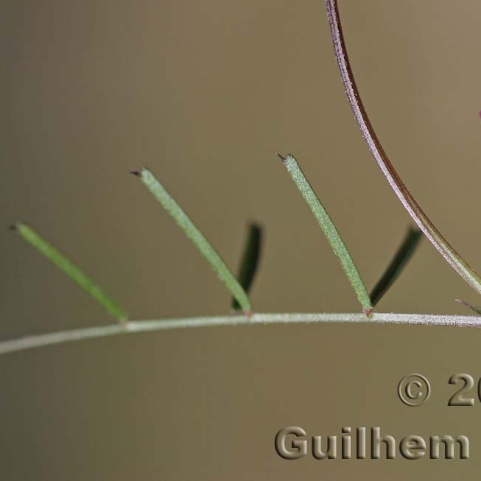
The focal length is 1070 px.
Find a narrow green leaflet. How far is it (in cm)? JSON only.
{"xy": [328, 232], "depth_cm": 8.2}
